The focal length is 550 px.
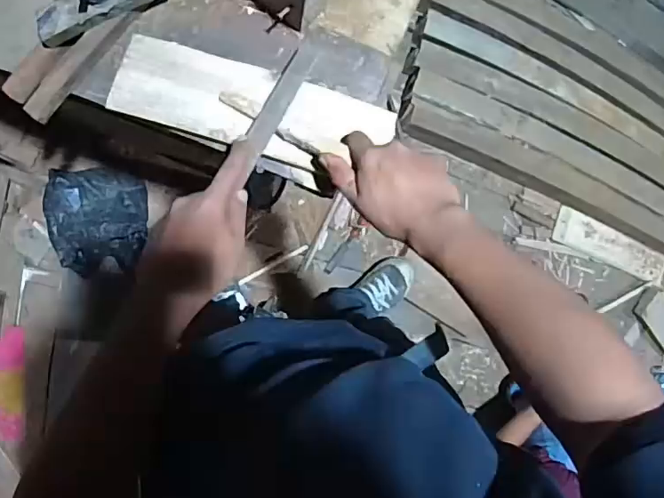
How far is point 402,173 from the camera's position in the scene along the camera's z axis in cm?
47.3

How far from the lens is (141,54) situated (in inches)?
20.17

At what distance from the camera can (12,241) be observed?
117.4 centimetres

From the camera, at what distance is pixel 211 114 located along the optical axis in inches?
20.74

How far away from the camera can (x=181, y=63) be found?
519 mm

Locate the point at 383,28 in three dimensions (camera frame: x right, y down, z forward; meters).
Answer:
(0.058, -0.243, 0.568)

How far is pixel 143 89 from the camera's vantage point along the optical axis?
0.513 meters

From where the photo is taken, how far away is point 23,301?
1205 millimetres

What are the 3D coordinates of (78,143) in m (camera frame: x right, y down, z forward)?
(-0.604, -0.265, 1.204)

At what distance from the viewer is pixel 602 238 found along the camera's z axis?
1.508 m

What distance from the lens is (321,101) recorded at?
0.533 metres

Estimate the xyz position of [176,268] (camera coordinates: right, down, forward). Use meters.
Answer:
(-0.122, 0.014, 0.420)
